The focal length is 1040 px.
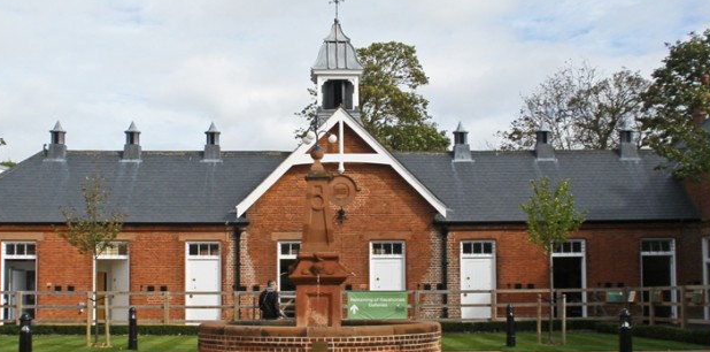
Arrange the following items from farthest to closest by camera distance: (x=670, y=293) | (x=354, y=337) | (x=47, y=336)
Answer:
(x=670, y=293), (x=47, y=336), (x=354, y=337)

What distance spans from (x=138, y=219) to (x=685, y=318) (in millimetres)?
16515

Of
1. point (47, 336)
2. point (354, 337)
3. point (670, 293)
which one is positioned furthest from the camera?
point (670, 293)

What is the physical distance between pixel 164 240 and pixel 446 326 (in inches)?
365

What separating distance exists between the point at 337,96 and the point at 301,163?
4003 millimetres

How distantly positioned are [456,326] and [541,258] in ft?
15.5

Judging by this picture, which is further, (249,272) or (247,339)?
(249,272)

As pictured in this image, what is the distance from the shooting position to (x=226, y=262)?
3241 cm

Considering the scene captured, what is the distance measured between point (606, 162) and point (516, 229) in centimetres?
520

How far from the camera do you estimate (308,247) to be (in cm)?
1826

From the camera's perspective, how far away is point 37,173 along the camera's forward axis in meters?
34.2

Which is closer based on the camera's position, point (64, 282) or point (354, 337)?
point (354, 337)

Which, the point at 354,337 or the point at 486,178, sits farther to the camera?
the point at 486,178

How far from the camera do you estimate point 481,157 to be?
1413 inches

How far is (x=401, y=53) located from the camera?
168ft

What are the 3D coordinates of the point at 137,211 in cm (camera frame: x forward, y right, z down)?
(3277, -690, 111)

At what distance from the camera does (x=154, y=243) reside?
32.4m

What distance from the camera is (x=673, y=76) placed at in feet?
153

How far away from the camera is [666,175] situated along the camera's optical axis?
116ft

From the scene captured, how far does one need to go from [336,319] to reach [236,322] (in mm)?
3358

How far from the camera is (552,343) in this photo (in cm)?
2444

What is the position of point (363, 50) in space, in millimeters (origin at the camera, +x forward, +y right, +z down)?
(51040, 421, -6176)

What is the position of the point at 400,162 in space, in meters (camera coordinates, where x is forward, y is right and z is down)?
(32.57, 1.42, -0.41)
